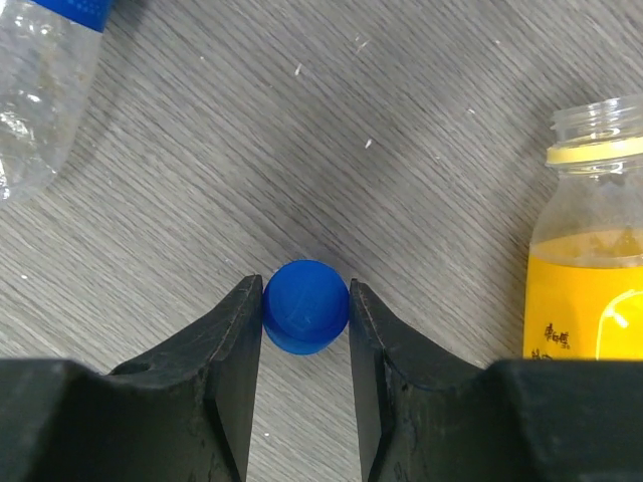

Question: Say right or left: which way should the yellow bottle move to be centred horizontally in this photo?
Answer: left

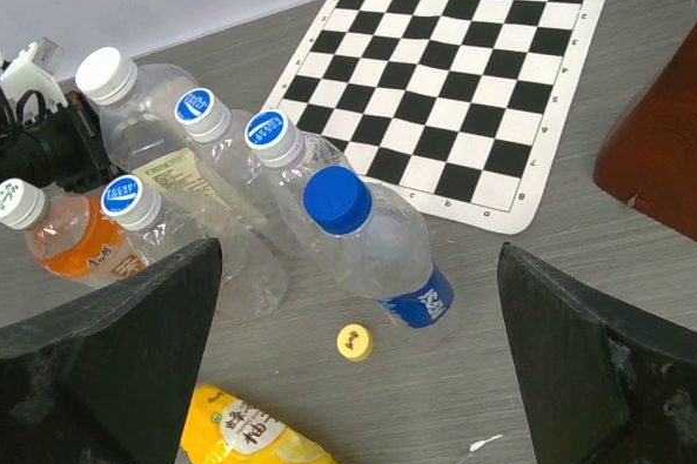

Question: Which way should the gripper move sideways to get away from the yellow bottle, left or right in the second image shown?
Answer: right

